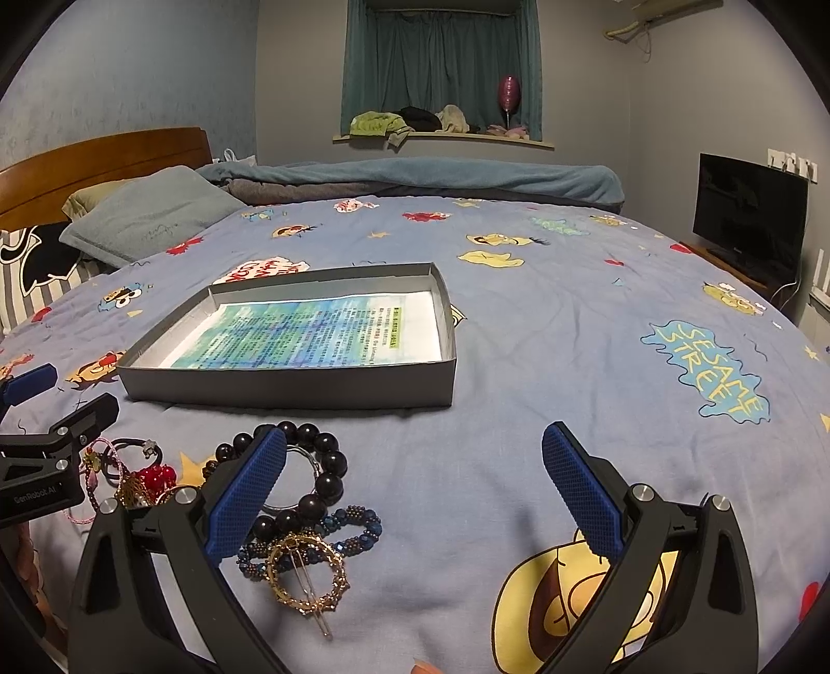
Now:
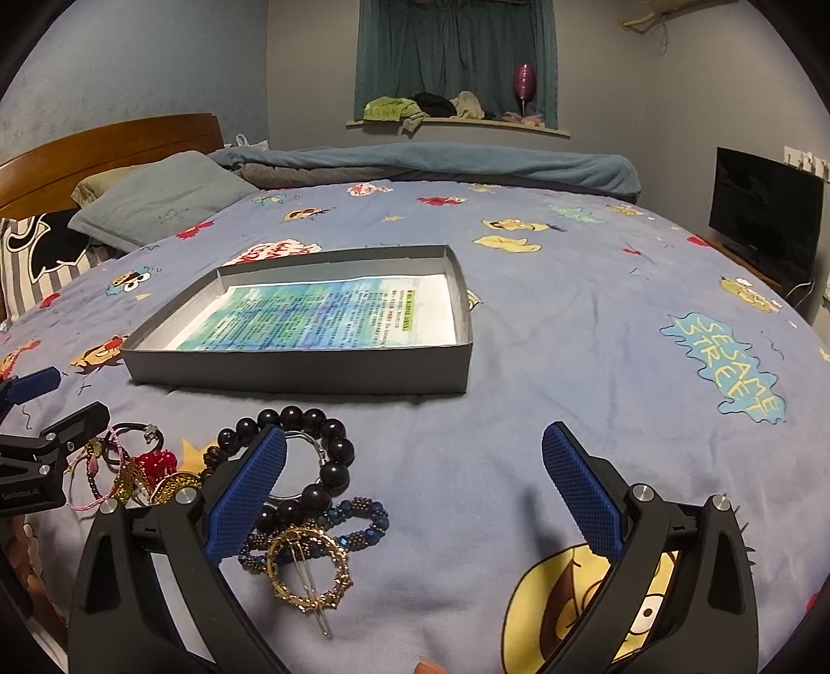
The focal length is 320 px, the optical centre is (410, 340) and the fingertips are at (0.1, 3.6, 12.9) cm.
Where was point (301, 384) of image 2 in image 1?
[294, 401]
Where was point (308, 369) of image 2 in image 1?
[300, 385]
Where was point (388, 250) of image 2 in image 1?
[374, 268]
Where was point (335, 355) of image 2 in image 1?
[326, 372]
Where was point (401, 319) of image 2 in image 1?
[388, 336]
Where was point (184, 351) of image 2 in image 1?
[179, 369]
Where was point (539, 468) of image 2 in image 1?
[531, 473]
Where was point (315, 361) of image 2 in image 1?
[307, 377]
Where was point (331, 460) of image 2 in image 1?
[325, 471]
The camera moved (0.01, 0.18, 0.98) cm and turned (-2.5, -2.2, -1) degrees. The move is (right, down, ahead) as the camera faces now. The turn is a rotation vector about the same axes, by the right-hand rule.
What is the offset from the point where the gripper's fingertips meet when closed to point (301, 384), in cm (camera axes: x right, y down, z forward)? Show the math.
Match in image 1: (294, 401)
Lens distortion: small
Corrected for the turn = (294, 401) rotated by (2.5, 2.2, 1) degrees = (308, 384)
Disparity in x = 308 − 301 = 7 px, too small to triangulate
Depth ≈ 19.1 cm
Right of the camera ≈ -6.8 cm
Down from the camera ≈ 2.8 cm
Offset = (right, down, depth) − fingertips = (-6.8, 2.8, 19.1) − (0.1, 3.6, 12.9) = (-6.9, -0.8, 6.2) cm
Between the fingers? no
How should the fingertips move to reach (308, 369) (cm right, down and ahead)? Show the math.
Match in image 1: (300, 385)
Lens distortion: small
Corrected for the turn = (300, 385) rotated by (2.5, 2.2, 1) degrees = (313, 369)
Disparity in x = 313 − 308 = 5 px, too small to triangulate
Depth ≈ 18.4 cm
Right of the camera ≈ -6.1 cm
Down from the camera ≈ 1.7 cm
Offset = (right, down, depth) − fingertips = (-6.1, 1.7, 18.4) − (0.1, 3.6, 12.9) = (-6.2, -1.9, 5.5) cm
Between the fingers? no
